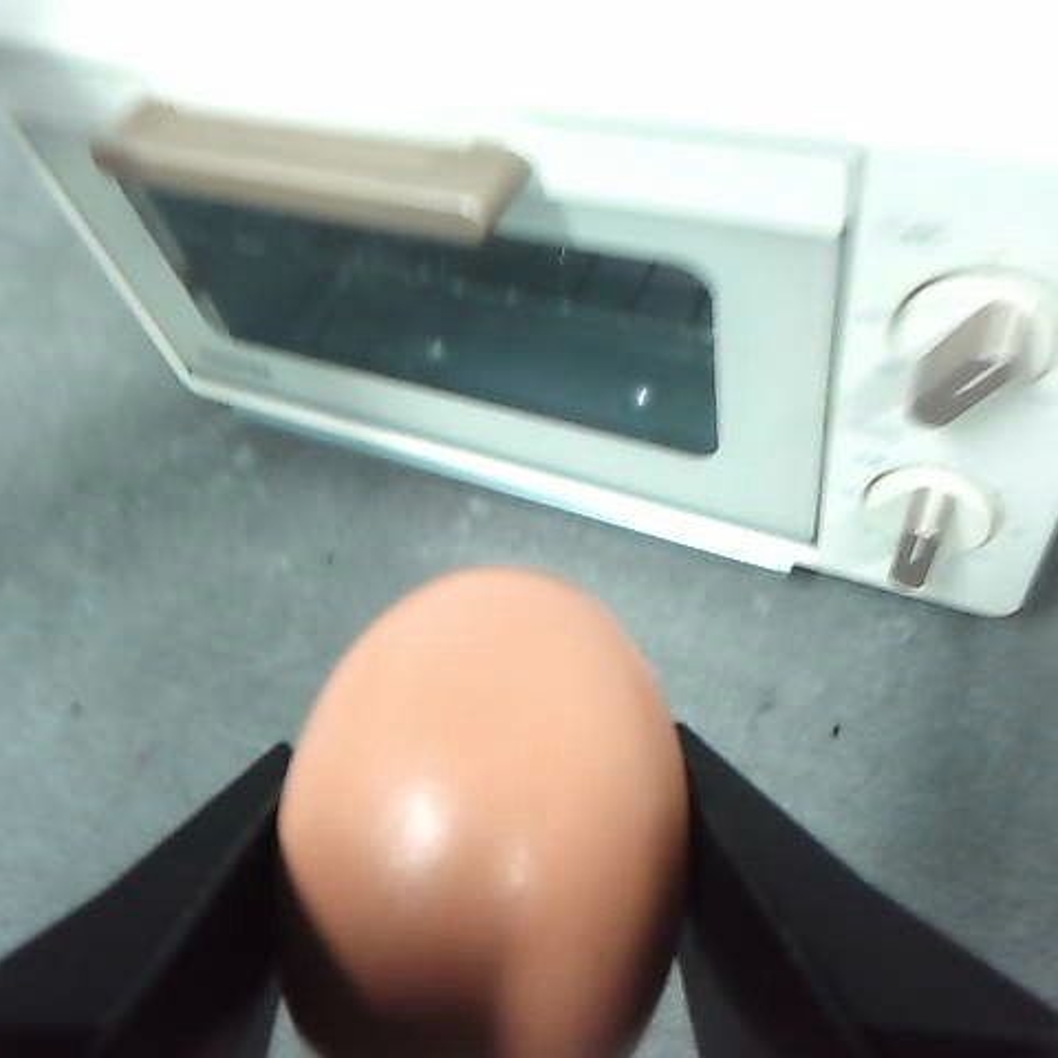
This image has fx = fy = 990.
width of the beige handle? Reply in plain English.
The estimated width of the beige handle is 2.4 centimetres.

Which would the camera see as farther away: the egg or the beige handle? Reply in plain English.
Between the egg and the beige handle, the greater distance from the camera belongs to the beige handle.

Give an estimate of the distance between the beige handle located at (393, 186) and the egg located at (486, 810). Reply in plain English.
The beige handle located at (393, 186) and the egg located at (486, 810) are 20.7 centimetres apart.

